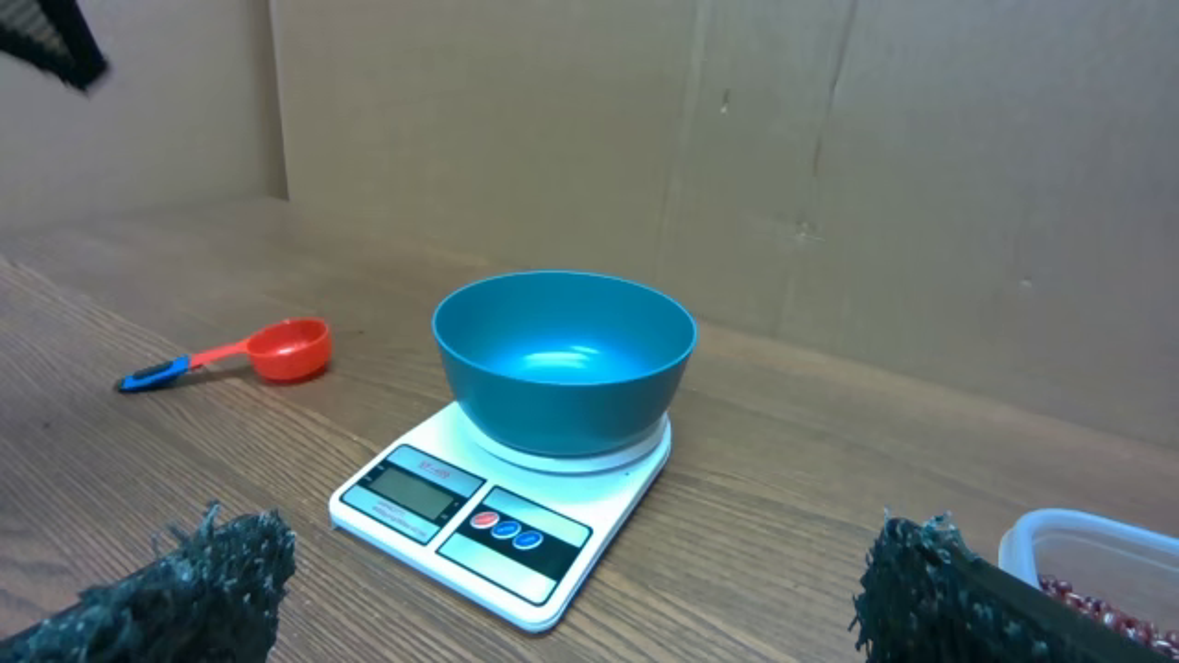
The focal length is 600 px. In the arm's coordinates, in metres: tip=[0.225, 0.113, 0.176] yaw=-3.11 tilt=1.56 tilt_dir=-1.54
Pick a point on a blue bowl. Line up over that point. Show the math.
Blue bowl: at (566, 343)
Going straight down, the gripper lands: below the picture
Gap right in the picture ≈ -0.006 m
Gap up in the picture ≈ 0.341 m
Picture right, in the arm's axes = (cos(yaw), sin(yaw)) = (cos(-3.11), sin(-3.11)) = (-1.000, -0.032)
Picture up, in the arm's axes = (-sin(yaw), cos(yaw)) = (0.032, -1.000)
Move = gap right × picture right + gap up × picture up = -0.006 × (-1.000, -0.032) + 0.341 × (0.032, -1.000) = (0.017, -0.341) m
New position = tip + move = (0.225, 0.113) + (0.017, -0.341) = (0.242, -0.228) m
Length of the move = √(0.017² + (-0.341)²) = 0.341 m
Lined up before moving (within 0.02 m)? 0.341 ≥ 0.02, so no
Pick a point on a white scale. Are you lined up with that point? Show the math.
White scale: at (501, 518)
Going straight down, the gripper lands: below the picture
Gap right in the picture ≈ -0.034 m
Gap up in the picture ≈ 0.184 m
Picture right, in the arm's axes = (cos(yaw), sin(yaw)) = (cos(-3.11), sin(-3.11)) = (-1.000, -0.032)
Picture up, in the arm's axes = (-sin(yaw), cos(yaw)) = (0.032, -1.000)
Move = gap right × picture right + gap up × picture up = -0.034 × (-1.000, -0.032) + 0.184 × (0.032, -1.000) = (0.040, -0.183) m
New position = tip + move = (0.225, 0.113) + (0.040, -0.183) = (0.265, -0.070) m
Length of the move = √(0.040² + (-0.183)²) = 0.187 m
Lined up (within 0.02 m)? 0.187 ≥ 0.02, so no
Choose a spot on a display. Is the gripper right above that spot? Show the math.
Display: at (398, 487)
Going straight down, the gripper lands: below the picture
Gap right in the picture ≈ -0.098 m
Gap up in the picture ≈ 0.206 m
Picture right, in the arm's axes = (cos(yaw), sin(yaw)) = (cos(-3.11), sin(-3.11)) = (-1.000, -0.032)
Picture up, in the arm's axes = (-sin(yaw), cos(yaw)) = (0.032, -1.000)
Move = gap right × picture right + gap up × picture up = -0.098 × (-1.000, -0.032) + 0.206 × (0.032, -1.000) = (0.105, -0.203) m
New position = tip + move = (0.225, 0.113) + (0.105, -0.203) = (0.330, -0.090) m
Length of the move = √(0.105² + (-0.203)²) = 0.229 m
Lined up (within 0.02 m)? 0.229 ≥ 0.02, so no
